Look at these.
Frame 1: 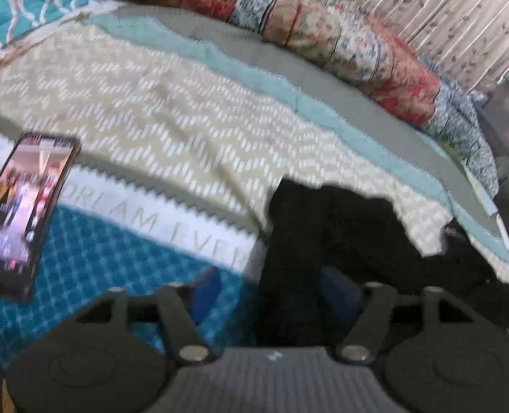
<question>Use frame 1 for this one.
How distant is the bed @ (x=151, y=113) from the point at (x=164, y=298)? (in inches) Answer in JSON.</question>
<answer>{"estimate_in": 9.2}</answer>
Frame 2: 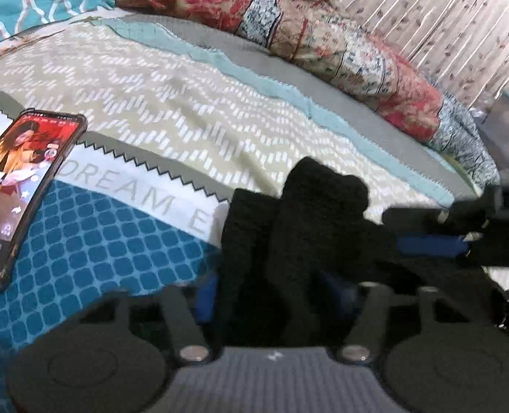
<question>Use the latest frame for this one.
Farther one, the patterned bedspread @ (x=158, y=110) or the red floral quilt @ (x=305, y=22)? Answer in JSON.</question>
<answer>{"estimate": "red floral quilt"}</answer>
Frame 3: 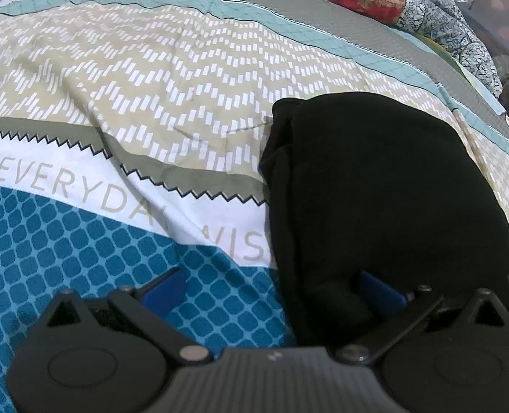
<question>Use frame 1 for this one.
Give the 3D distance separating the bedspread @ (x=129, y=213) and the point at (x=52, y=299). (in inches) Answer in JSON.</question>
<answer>{"estimate_in": 3.6}</answer>
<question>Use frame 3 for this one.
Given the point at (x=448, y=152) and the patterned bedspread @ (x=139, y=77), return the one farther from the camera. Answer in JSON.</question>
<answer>{"estimate": "patterned bedspread @ (x=139, y=77)"}</answer>
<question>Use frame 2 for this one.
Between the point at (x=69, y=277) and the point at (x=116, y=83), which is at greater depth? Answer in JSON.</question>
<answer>{"estimate": "point at (x=116, y=83)"}</answer>
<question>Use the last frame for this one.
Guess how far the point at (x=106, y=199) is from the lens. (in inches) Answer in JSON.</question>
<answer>{"estimate_in": 5.6}</answer>
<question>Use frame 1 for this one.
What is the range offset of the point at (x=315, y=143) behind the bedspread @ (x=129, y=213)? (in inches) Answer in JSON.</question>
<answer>{"estimate_in": 7.7}</answer>
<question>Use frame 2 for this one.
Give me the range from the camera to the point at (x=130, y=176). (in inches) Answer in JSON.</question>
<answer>{"estimate_in": 7.0}</answer>
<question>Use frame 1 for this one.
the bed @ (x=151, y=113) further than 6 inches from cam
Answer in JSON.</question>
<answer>{"estimate": true}</answer>
